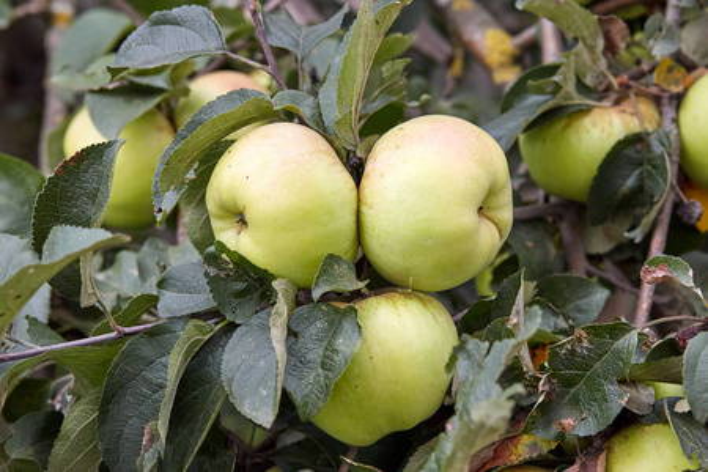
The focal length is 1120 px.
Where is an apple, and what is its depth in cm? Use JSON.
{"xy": [435, 203], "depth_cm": 49.0}
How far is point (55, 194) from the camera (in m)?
0.523
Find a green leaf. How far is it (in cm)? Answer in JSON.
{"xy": [74, 206], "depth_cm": 52.3}
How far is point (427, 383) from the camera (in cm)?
49.9
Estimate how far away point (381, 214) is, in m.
0.495
